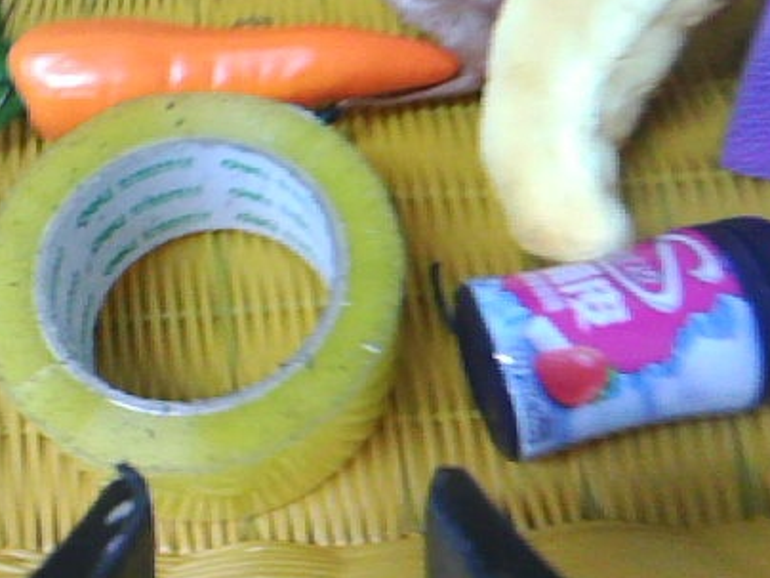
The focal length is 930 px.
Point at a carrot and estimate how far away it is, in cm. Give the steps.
Location: (73, 67)
Endpoints: (16, 84), (402, 37)
Span in the image = √((402 − 16)² + (84 − 37)²) = 389 px
True span ≈ 12.3 cm
Distance = focal length × true span ÷ span in the image = 930 × 12.3 ÷ 389 = 29.4 cm
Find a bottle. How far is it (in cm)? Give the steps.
Location: (696, 323)
Endpoints: (627, 248), (666, 419)
Span in the image = √((666 − 627)² + (419 − 248)²) = 175 px
True span ≈ 4.4 cm
Distance = focal length × true span ÷ span in the image = 930 × 4.4 ÷ 175 = 23.4 cm
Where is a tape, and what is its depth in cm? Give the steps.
Location: (162, 170)
Endpoints: (94, 465), (311, 117)
Span in the image = √((311 − 94)² + (465 − 117)²) = 410 px
True span ≈ 11.0 cm
Distance = focal length × true span ÷ span in the image = 930 × 11.0 ÷ 410 = 25.0 cm
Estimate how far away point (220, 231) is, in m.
0.305
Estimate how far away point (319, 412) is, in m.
0.221
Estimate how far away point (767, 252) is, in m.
0.226
